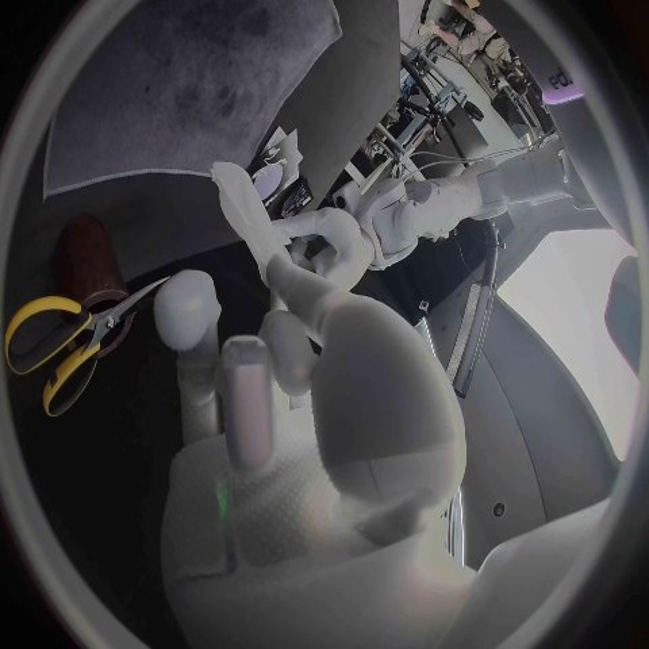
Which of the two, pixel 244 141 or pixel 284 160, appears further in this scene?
pixel 284 160

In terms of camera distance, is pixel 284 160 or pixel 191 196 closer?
pixel 191 196

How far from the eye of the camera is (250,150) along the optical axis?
25.2 centimetres

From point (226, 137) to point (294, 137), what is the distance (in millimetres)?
167

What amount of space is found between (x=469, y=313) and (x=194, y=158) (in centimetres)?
87.9

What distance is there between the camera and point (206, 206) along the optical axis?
0.853ft

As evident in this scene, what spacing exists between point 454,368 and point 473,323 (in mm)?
156

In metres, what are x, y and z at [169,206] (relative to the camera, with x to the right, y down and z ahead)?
(-0.225, -0.142, 0.194)

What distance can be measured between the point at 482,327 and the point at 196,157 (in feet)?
2.801

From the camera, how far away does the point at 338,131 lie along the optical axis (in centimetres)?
40.4

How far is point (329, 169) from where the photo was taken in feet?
1.774

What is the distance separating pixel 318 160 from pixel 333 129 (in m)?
0.087

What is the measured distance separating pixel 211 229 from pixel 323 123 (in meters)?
0.328

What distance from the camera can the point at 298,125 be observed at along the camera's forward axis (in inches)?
11.34

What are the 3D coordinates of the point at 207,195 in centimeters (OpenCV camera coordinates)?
(-19.2, -17.7, 24.6)

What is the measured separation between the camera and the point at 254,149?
25.6cm

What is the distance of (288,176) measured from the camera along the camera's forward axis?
1.291 ft

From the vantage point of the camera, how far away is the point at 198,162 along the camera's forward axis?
188 mm

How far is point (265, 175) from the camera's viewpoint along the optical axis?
327 mm

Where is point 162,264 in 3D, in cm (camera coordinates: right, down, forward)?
(-28.5, -8.7, 24.9)
